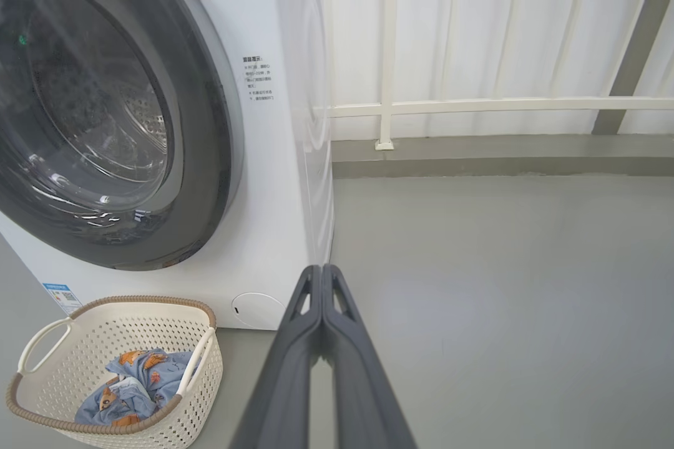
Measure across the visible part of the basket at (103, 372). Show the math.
Physical span ≈ 29.4 cm
Opposite edges: (17, 372), (221, 372)
Span in pixels = 221 - 17 = 204 px
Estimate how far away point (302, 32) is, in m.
0.38
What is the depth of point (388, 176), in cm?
112.3
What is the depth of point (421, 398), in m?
0.47
